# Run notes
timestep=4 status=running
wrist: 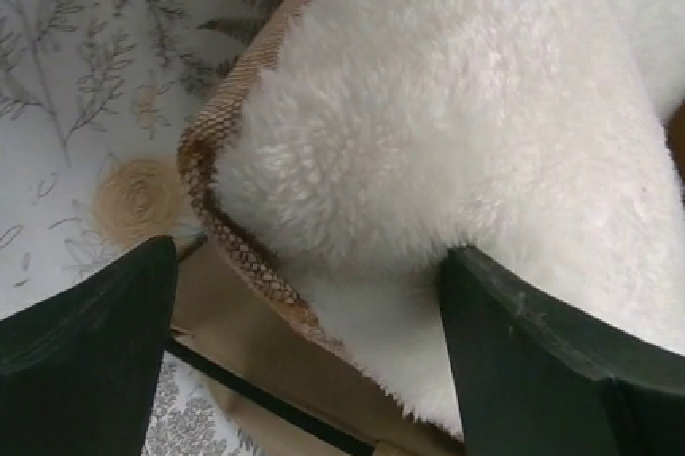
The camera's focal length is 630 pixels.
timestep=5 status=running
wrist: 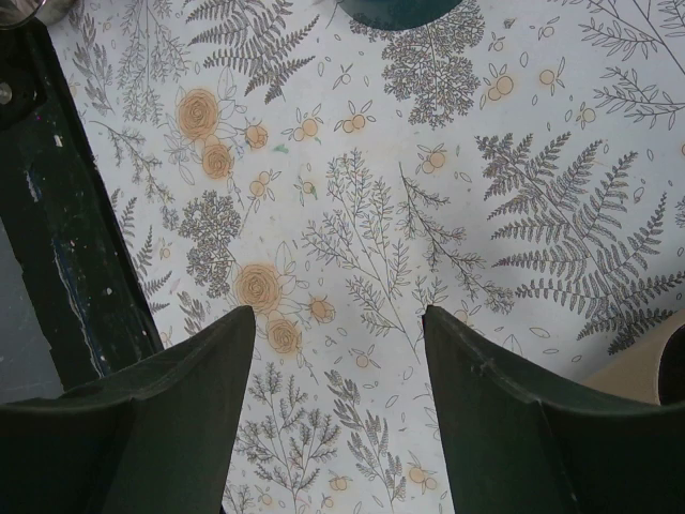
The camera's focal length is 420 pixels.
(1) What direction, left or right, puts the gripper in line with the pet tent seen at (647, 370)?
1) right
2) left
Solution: 1
